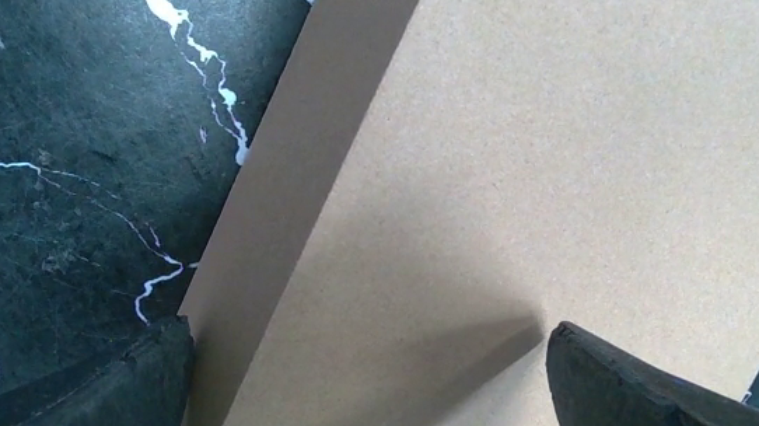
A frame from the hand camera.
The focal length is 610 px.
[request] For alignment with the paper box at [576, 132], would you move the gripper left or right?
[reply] right
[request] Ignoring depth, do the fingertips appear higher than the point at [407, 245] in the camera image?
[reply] no
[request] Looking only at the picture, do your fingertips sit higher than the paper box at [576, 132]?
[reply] no
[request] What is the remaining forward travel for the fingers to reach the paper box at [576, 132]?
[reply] about 1.0 inches
